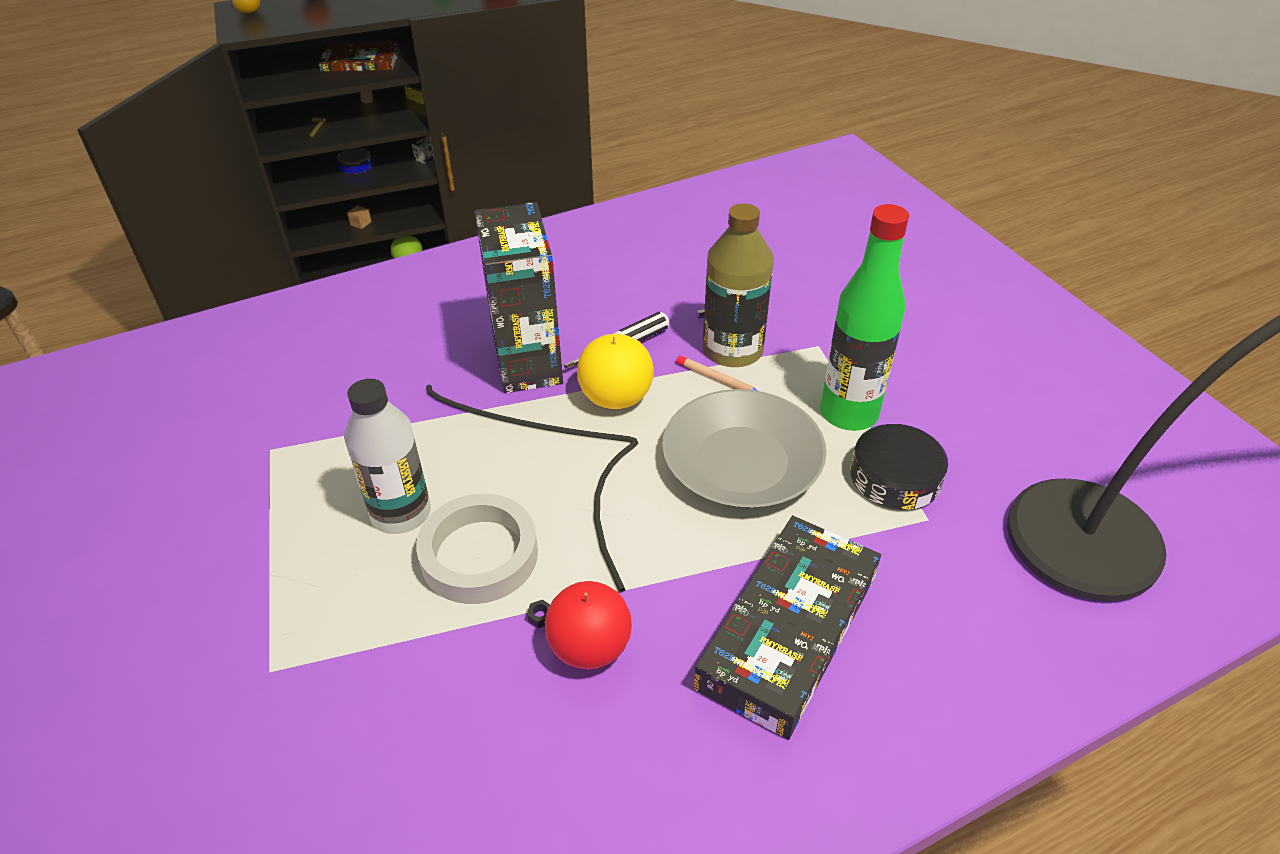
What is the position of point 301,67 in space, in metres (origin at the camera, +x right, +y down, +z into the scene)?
(-0.819, -0.870, 2.290)

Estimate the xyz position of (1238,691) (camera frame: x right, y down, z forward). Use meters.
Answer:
(1.087, 0.481, 1.719)

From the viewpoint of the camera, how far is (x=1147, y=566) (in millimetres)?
802

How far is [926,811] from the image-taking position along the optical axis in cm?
67.4

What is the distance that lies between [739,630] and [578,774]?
16.2cm

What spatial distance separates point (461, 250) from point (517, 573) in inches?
20.34

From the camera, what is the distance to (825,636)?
2.412 ft

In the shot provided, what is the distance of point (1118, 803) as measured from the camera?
5.168 ft

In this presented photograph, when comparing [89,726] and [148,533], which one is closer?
[89,726]

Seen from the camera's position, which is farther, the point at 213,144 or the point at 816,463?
the point at 213,144

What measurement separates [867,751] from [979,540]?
0.784ft

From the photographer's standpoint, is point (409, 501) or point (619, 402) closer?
point (409, 501)

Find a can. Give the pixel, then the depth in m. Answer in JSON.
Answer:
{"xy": [898, 466], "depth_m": 0.861}

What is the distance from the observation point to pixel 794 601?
758 millimetres

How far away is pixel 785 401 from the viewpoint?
36.96 inches

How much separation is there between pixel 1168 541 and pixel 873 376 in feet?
0.972

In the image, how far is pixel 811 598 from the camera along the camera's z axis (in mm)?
760

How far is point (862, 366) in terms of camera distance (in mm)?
883
